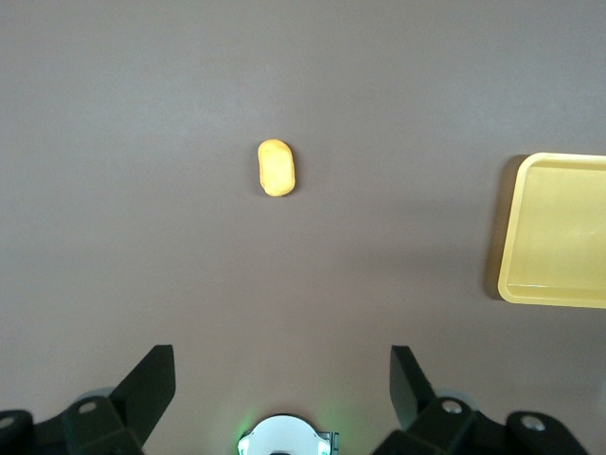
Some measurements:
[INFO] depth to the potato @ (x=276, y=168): 56.9 centimetres.
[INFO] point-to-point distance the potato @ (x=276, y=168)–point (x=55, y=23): 43.7 centimetres.
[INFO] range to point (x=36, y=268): 68.5 centimetres.
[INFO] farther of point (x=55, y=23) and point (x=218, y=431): Point (x=218, y=431).
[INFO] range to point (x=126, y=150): 63.3 centimetres.
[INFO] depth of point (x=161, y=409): 13.7 centimetres.
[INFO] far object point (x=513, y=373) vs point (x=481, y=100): Point (x=513, y=373).
